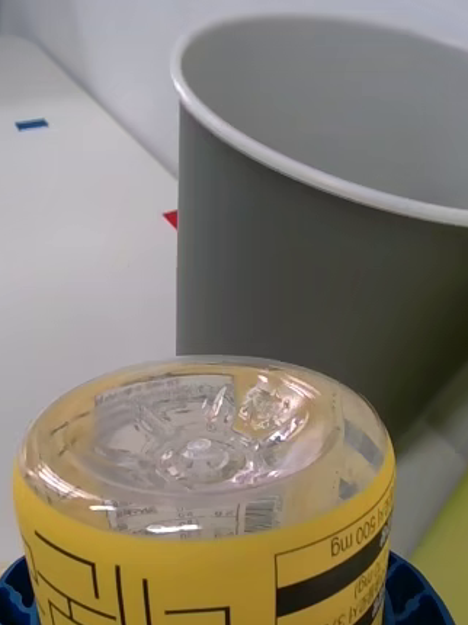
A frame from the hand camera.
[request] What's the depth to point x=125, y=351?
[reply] Approx. 0.436 meters.
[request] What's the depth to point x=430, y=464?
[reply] Approx. 0.404 meters.
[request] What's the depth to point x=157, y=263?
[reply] Approx. 0.523 meters.
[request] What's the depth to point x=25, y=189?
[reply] Approx. 0.579 meters.
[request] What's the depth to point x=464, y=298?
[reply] Approx. 0.231 meters.
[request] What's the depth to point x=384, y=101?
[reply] Approx. 0.354 meters.
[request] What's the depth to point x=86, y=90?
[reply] Approx. 0.766 meters.
